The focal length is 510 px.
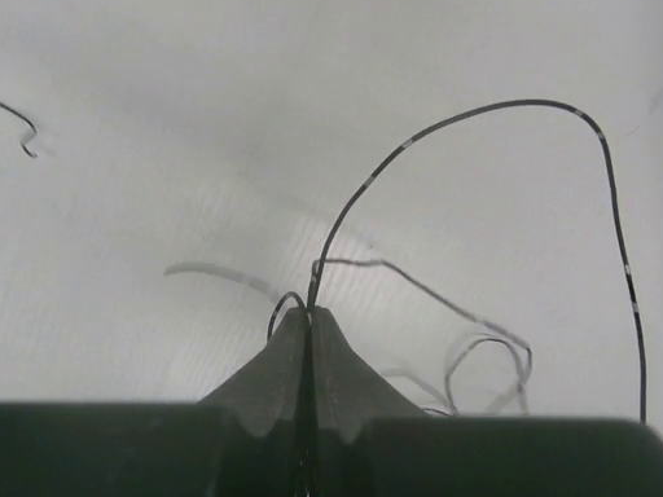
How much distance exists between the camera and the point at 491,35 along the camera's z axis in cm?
30.4

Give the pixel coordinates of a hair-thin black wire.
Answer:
(477,111)

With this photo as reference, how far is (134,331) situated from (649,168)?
0.333m

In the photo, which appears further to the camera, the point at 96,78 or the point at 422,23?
the point at 422,23

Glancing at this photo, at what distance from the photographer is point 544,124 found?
314 millimetres

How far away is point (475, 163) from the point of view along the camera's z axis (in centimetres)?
31.0

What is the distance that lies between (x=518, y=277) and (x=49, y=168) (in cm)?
28.4

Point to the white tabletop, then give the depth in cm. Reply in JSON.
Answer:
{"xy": [282, 80], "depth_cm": 28.9}

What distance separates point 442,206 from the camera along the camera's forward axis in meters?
0.309

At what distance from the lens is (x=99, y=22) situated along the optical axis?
10.68 inches

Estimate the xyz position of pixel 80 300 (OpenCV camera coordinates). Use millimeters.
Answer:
(-144, 30, 282)

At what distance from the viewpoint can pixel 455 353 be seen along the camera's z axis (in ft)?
1.047

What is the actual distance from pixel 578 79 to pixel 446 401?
8.44 inches

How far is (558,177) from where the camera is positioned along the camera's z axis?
318 mm

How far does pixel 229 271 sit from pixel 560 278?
0.207 m

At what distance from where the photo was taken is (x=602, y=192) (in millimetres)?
323

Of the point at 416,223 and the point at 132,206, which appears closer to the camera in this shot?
the point at 132,206

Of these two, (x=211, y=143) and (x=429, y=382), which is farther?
(x=429, y=382)

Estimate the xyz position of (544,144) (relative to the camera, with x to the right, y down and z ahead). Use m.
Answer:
(0.130, -0.063, 0.315)
